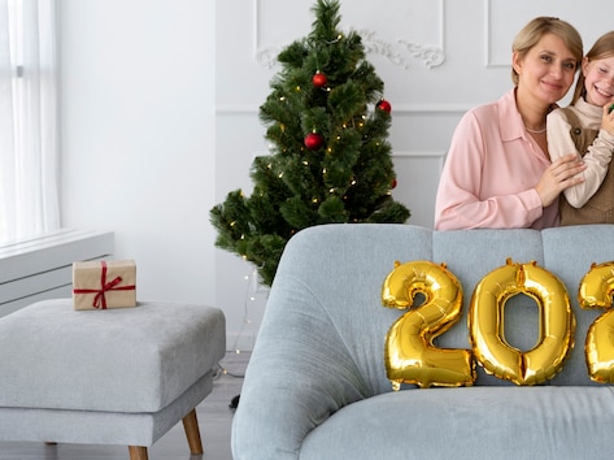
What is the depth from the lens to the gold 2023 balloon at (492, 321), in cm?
222.1
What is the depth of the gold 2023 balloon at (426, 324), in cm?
222.3
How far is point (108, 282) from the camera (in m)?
2.738
